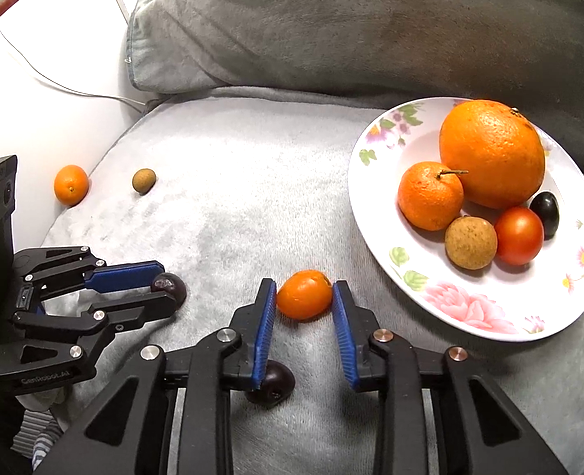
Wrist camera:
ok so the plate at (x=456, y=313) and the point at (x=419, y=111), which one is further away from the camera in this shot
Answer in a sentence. Of the pair the plate at (x=456, y=313) and the point at (x=419, y=111), the one farther out is the point at (x=419, y=111).
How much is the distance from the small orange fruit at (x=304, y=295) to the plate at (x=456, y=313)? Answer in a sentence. The actual distance between the small orange fruit at (x=304, y=295) and the plate at (x=456, y=313) is close to 2.7 inches.
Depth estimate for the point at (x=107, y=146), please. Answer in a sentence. The camera is separated from the point at (x=107, y=146) by 13.7 inches.
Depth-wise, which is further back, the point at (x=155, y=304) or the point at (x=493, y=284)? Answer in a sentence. Of the point at (x=155, y=304) and the point at (x=493, y=284), the one with the larger depth is the point at (x=155, y=304).
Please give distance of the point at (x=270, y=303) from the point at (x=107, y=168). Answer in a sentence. The distance from the point at (x=270, y=303) to the point at (x=107, y=168) is 14.5 inches.
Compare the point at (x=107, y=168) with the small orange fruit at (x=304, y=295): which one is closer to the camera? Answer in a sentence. Checking the point at (x=107, y=168) against the small orange fruit at (x=304, y=295), the one with less depth is the small orange fruit at (x=304, y=295).
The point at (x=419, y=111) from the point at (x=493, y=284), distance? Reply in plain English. Straight-line distance, the point at (x=419, y=111) to the point at (x=493, y=284): 5.1 inches.
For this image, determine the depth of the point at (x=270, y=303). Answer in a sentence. Relative to the camera, the point at (x=270, y=303) sits at a depth of 4.1 inches.
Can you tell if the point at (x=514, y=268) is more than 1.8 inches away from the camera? Yes
